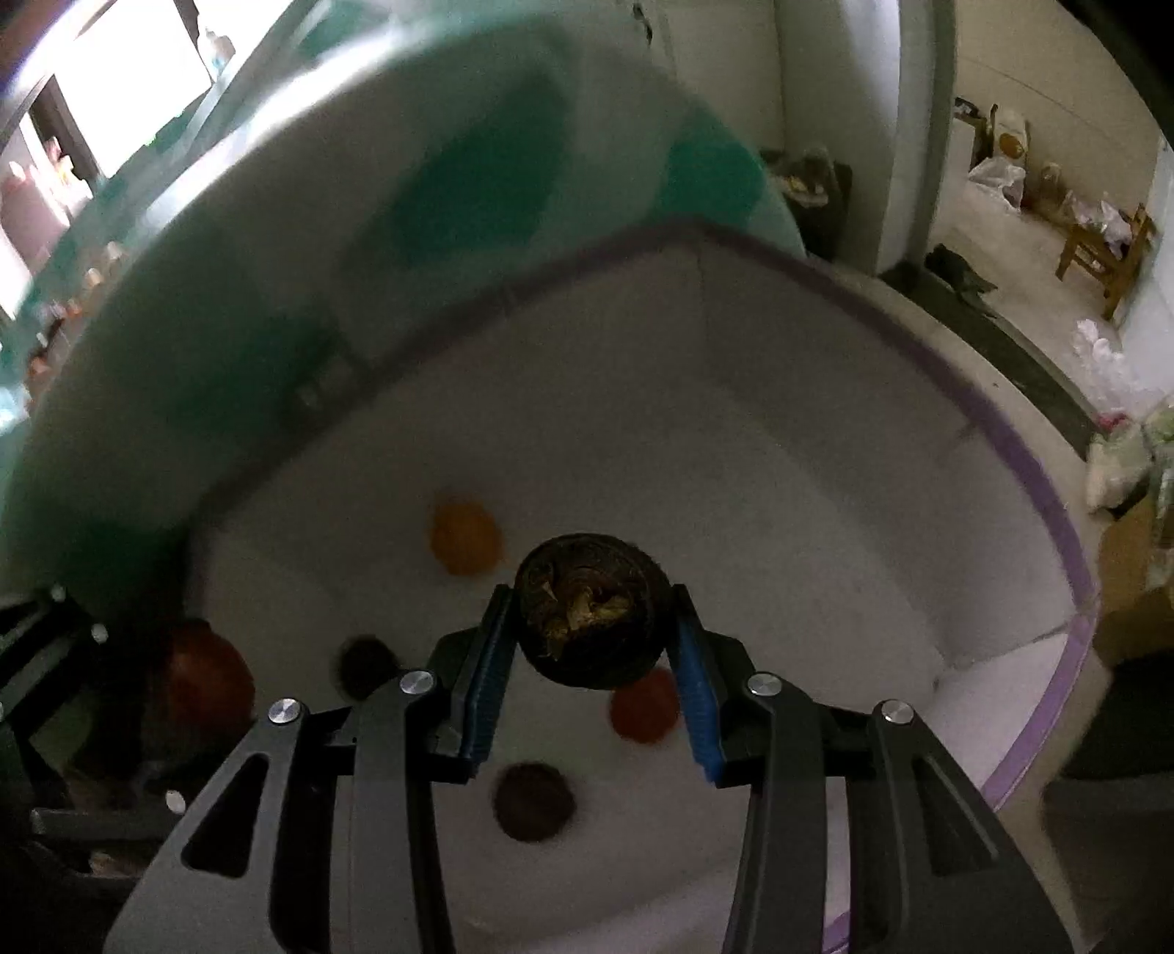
**Question:** Looking at this photo, what's the depth of the dark brown wrinkled fruit at column 593, row 616?
**Answer:** Close to 10.0 cm.

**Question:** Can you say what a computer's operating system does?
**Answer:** It manages the computer's hardware and lets other programs run on it.

**Question:** How wide is the dark brown wrinkled fruit at column 593, row 616, so I know how far to open the claw?
**Answer:** It measures about 3.7 cm.

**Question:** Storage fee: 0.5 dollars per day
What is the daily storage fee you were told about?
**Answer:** The storage fee is 0.5 dollars per day.

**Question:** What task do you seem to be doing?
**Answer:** Picking up or sorting small round objects

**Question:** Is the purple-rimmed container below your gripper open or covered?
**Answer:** Open

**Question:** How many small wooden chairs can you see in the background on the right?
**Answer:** One

